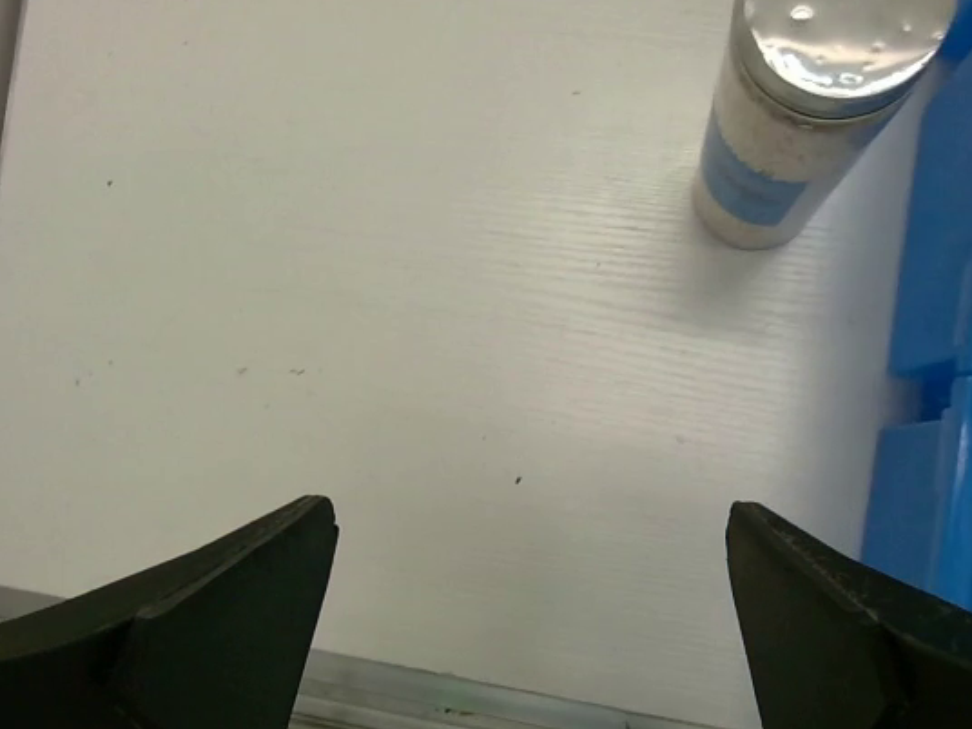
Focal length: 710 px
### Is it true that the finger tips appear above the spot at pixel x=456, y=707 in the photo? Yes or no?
Yes.

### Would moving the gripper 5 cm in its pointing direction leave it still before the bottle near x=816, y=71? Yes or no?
Yes.

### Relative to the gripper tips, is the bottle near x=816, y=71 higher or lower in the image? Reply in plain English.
In the image, the bottle near x=816, y=71 appears higher than the gripper tips.

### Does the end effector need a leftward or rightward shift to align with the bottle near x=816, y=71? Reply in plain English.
With the gripper as reference, the bottle near x=816, y=71 sits to the right.

